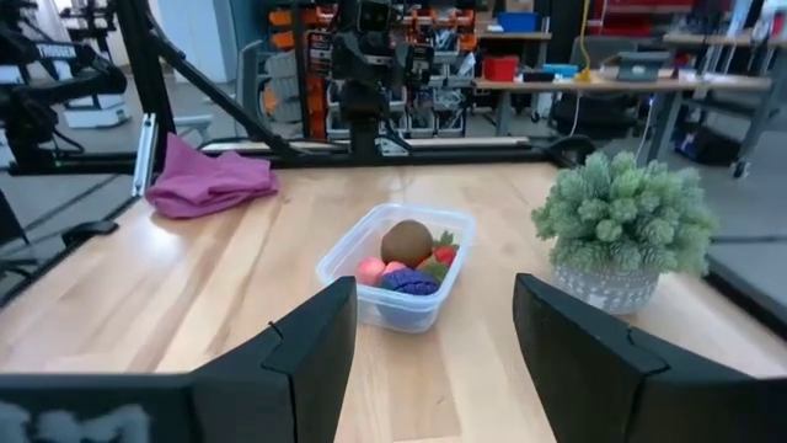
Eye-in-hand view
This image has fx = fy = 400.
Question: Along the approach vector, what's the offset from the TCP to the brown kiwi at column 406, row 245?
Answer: 286 mm

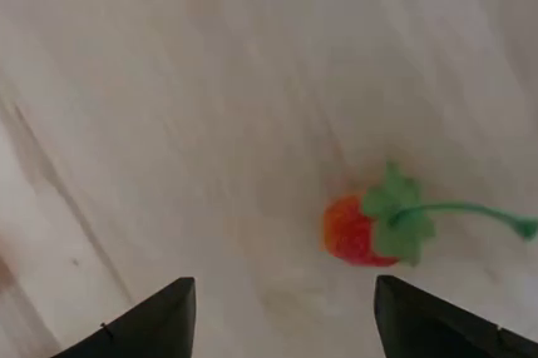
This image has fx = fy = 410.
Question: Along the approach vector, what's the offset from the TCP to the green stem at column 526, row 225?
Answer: 10 mm

